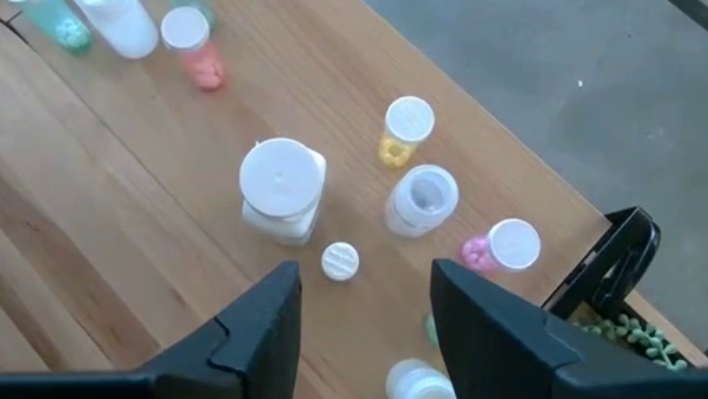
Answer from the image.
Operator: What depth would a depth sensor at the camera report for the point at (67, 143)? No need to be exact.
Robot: ~447 millimeters.
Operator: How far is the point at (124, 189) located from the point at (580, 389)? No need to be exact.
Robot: ~466 millimeters.
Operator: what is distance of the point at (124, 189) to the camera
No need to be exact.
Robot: ~442 millimeters.
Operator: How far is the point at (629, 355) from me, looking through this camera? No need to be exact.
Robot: ~65 millimeters.
